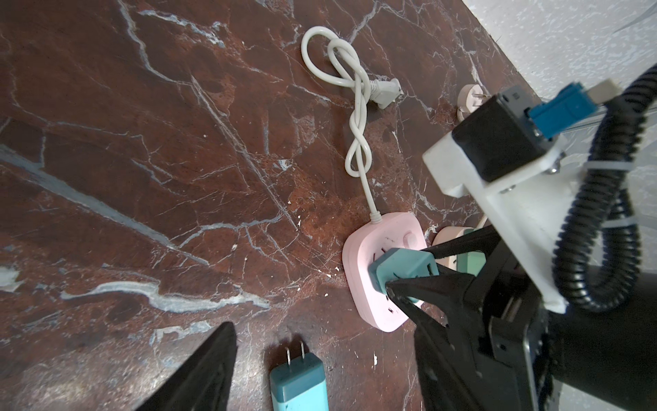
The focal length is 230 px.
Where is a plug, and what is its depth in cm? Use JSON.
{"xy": [386, 90], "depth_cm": 24.6}
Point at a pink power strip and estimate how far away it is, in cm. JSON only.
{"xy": [398, 232], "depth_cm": 23.8}
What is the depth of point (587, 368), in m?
0.102
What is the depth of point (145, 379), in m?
0.153
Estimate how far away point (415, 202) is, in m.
0.303
